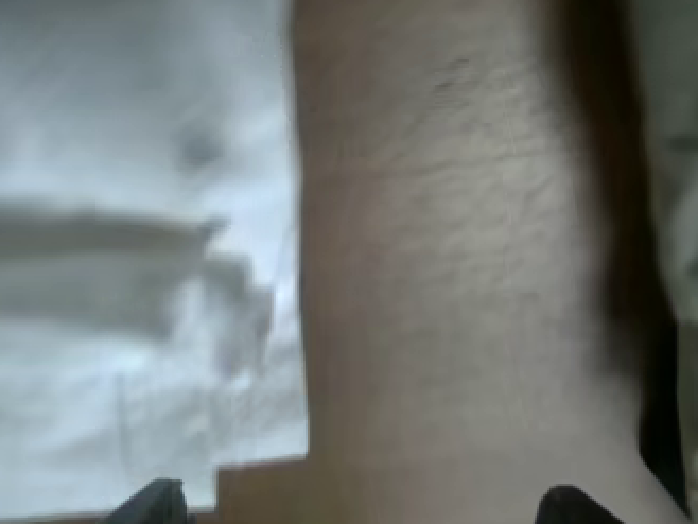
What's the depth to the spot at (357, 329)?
approximately 178 millimeters
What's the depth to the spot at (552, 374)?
approximately 208 millimeters
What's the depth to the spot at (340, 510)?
approximately 234 millimeters
